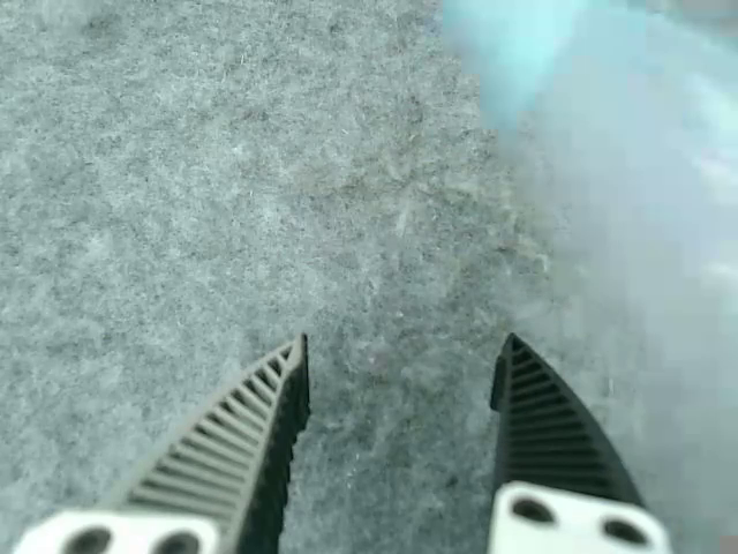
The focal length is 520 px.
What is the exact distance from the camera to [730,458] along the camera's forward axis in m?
0.160

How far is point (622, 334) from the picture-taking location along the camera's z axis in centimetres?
17.4

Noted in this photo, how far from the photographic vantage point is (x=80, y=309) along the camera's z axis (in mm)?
170

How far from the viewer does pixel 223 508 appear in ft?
0.259

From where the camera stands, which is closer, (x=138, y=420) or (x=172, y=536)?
(x=172, y=536)

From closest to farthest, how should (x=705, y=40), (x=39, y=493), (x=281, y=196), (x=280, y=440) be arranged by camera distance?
(x=280, y=440) → (x=39, y=493) → (x=281, y=196) → (x=705, y=40)

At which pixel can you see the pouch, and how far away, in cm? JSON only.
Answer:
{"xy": [623, 173], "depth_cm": 20.0}

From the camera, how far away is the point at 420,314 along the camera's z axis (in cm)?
17.4

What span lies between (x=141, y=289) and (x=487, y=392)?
0.388ft

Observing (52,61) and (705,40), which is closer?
(52,61)

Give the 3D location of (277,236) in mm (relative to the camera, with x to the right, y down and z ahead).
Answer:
(-32, -15, 184)

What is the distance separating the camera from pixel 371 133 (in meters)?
0.203

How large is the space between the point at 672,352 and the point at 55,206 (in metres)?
0.217

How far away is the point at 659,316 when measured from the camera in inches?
6.98

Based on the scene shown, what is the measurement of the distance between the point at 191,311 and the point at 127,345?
22 mm

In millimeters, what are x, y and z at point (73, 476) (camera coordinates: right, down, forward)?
(-85, 57, 151)

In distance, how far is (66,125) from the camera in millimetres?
199

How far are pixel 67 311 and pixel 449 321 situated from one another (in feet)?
0.410
